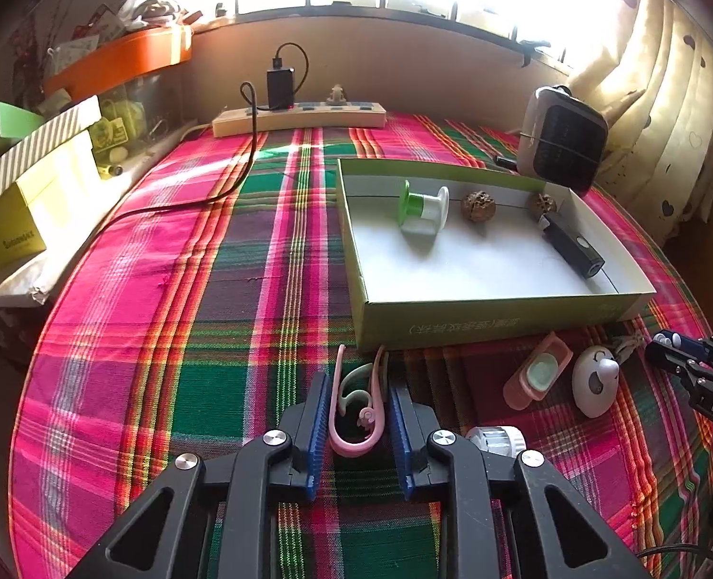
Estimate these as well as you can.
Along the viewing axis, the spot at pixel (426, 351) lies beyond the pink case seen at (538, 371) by 3.1 cm.
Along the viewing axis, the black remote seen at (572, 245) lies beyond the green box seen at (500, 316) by 6.2 cm.
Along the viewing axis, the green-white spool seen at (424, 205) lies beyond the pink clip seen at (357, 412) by 8.2 cm.
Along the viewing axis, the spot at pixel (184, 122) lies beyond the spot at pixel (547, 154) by 18.1 cm.
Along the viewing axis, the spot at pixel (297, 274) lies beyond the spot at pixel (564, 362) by 5.5 cm.
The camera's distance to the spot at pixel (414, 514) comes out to 9.0 cm.
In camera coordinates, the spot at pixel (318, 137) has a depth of 34.7 cm.
